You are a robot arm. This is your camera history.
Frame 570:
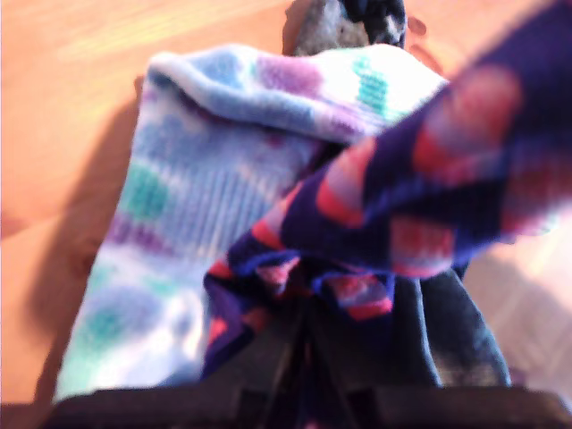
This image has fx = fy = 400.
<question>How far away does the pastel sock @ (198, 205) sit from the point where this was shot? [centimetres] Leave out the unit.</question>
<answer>13.8</answer>
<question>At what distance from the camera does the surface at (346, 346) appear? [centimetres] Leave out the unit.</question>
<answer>9.5</answer>
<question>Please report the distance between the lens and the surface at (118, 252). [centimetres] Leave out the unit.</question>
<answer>12.5</answer>
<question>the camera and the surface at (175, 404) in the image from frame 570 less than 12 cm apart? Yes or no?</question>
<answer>Yes.</answer>
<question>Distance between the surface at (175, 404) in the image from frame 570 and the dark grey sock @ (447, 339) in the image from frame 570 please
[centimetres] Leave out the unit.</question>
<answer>12.5</answer>
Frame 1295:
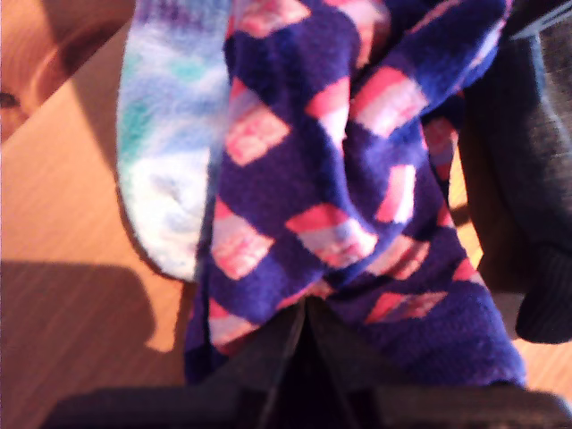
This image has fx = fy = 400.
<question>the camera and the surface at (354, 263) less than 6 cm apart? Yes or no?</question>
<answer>No.</answer>
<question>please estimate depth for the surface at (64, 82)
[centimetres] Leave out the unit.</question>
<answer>12.0</answer>
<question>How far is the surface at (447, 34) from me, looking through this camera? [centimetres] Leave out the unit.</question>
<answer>9.5</answer>
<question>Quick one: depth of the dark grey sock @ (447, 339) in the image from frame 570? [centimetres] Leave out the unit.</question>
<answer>15.4</answer>
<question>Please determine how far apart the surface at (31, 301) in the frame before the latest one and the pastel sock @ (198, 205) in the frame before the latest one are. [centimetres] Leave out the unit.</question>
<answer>5.7</answer>
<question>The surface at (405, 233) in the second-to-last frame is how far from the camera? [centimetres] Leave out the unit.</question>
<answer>8.1</answer>
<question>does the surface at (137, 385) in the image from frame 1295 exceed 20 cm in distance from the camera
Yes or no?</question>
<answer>No.</answer>
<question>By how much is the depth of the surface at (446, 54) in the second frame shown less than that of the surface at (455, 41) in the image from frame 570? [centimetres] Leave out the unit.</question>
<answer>16.3</answer>
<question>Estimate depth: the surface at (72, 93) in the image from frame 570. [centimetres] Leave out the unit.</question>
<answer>14.6</answer>
